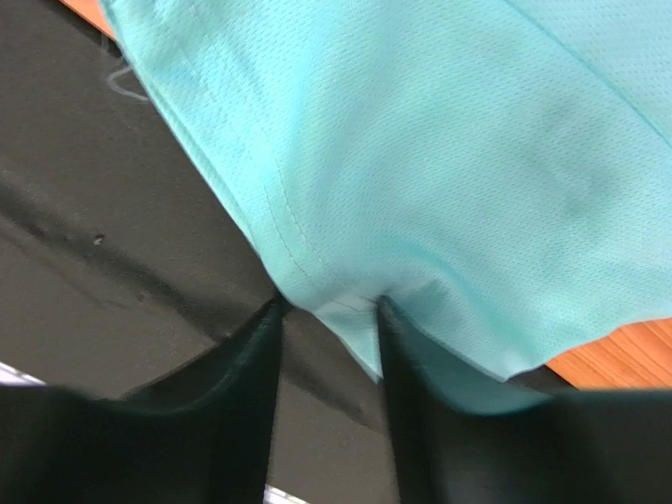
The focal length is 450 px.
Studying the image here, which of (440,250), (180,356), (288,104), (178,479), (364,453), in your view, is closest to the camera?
(178,479)

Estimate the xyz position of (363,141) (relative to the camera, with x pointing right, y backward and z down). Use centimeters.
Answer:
(0.7, -11.8, -2.9)

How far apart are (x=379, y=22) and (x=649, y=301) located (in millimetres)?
120

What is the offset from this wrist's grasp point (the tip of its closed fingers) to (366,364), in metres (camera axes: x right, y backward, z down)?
(0.012, -0.010, 0.023)

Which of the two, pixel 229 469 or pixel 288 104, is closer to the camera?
pixel 229 469

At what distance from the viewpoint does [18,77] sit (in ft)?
0.37

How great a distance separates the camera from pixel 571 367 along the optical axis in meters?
0.17

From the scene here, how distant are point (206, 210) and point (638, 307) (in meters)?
0.14

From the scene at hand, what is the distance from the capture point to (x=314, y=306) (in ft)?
0.47

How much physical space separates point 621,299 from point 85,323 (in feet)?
0.58

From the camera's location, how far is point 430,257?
138 millimetres

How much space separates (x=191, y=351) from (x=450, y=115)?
0.12 m

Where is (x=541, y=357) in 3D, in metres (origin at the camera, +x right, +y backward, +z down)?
(0.072, -0.158, 0.037)

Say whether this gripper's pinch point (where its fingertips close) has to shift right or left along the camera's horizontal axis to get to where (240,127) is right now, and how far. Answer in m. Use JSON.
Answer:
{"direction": "left", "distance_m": 0.023}

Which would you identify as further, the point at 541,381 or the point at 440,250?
the point at 541,381

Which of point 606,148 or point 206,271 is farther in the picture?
point 206,271

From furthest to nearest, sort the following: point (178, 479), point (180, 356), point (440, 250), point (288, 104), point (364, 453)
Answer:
point (364, 453)
point (180, 356)
point (440, 250)
point (288, 104)
point (178, 479)

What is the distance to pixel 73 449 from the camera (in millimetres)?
36

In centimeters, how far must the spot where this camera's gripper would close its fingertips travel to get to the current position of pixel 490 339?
5.5

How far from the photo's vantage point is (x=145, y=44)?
10.4cm

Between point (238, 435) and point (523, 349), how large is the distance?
11.3cm

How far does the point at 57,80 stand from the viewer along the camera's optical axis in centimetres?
11.5

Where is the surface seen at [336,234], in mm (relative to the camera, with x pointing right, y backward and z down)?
(0, -129, -5)

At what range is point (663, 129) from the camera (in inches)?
4.60

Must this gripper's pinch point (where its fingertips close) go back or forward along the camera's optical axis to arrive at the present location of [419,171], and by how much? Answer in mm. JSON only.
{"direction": "back", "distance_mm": 25}

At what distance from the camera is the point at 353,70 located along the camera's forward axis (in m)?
0.11
